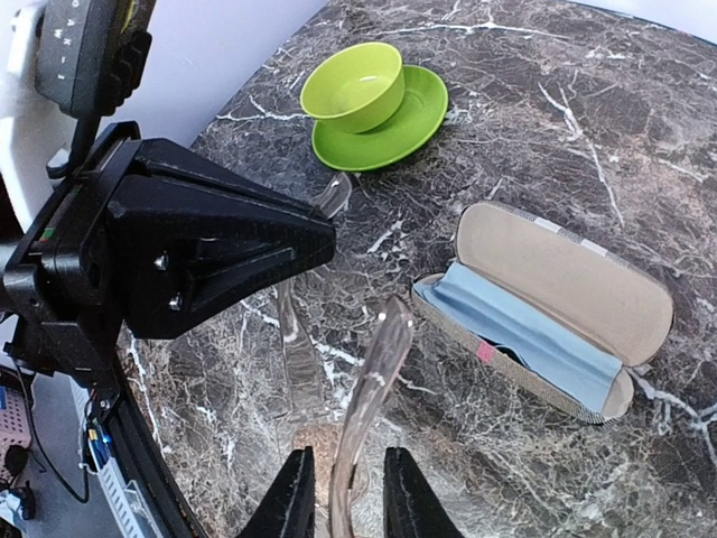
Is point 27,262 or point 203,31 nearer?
point 27,262

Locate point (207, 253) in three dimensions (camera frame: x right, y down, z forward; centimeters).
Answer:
(-6.0, -0.7, 15.6)

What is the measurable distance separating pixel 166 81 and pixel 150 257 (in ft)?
1.86

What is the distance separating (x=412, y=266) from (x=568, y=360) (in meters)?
0.14

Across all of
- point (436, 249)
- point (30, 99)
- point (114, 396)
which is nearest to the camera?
point (30, 99)

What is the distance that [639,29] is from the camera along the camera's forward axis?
0.28 meters

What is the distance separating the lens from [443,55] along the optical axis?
38.9 centimetres

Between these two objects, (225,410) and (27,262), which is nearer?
(27,262)

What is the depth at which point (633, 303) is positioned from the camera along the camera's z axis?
0.18m

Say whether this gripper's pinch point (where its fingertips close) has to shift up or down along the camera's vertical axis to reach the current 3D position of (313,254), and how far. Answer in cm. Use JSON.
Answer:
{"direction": "up", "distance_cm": 5.7}

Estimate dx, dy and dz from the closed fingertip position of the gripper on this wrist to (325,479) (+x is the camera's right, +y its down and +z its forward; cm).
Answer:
(-1.7, 10.5, 16.6)

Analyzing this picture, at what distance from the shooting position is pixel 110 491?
1.155 feet

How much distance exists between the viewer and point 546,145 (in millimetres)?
287

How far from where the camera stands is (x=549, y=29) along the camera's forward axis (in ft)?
1.10

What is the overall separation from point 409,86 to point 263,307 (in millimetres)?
271

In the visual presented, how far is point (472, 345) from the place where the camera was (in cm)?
20.7

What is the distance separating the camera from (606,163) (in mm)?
255

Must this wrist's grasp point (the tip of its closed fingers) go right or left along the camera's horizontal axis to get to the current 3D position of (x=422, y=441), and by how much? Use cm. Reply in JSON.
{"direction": "right", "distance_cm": 5.1}

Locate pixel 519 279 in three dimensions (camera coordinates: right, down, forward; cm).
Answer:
(11.6, 0.7, 24.3)

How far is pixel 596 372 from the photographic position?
196 mm

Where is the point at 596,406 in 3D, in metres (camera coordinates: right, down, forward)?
(0.135, 0.074, 0.171)

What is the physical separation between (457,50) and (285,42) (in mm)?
395

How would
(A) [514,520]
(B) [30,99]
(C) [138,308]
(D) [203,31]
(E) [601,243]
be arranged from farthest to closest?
1. (D) [203,31]
2. (E) [601,243]
3. (A) [514,520]
4. (C) [138,308]
5. (B) [30,99]

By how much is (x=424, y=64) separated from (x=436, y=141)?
5.07 inches

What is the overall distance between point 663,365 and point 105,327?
298 millimetres

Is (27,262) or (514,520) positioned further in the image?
(514,520)

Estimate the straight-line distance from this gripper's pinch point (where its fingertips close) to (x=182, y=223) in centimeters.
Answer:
8.6
